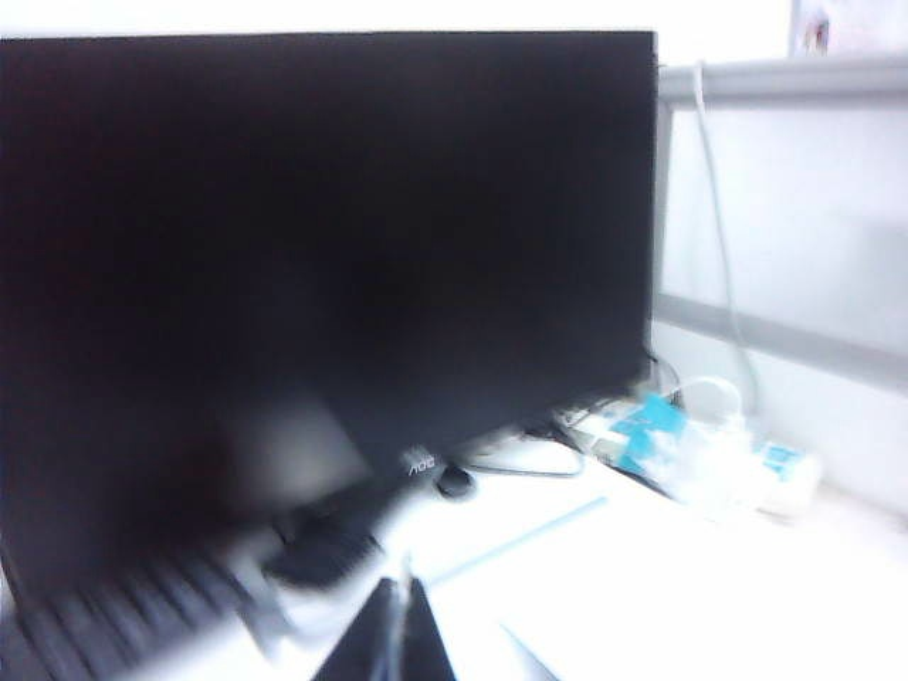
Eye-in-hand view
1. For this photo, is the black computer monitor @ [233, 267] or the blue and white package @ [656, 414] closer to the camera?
Between the black computer monitor @ [233, 267] and the blue and white package @ [656, 414], the lens is nearest to the black computer monitor.
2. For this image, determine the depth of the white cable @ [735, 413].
The white cable @ [735, 413] has a depth from the camera of 77.9 cm.
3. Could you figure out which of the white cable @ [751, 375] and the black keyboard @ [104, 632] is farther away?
Comparing the black keyboard @ [104, 632] and the white cable @ [751, 375], the more distant object is the white cable.
